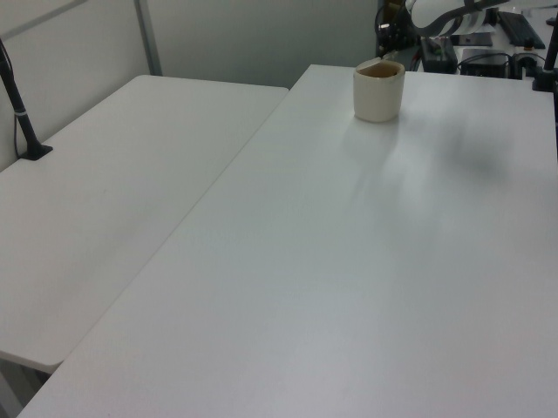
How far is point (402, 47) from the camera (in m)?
1.44
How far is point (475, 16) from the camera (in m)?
1.18
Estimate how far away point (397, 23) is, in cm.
135.1
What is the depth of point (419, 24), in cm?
117.0
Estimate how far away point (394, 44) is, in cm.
142.6
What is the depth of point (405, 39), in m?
1.40
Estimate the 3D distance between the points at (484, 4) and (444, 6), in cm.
9.0
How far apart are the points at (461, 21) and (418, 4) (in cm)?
10.3
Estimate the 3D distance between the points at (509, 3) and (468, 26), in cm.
15.7
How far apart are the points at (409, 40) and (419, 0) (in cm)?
26.6
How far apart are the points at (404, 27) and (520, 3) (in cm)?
34.5
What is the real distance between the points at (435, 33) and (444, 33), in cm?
3.1
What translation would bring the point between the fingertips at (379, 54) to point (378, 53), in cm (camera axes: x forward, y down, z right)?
-1.5, 0.2, -0.5
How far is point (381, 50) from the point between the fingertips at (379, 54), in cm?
2.9
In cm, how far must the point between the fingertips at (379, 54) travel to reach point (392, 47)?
5.4
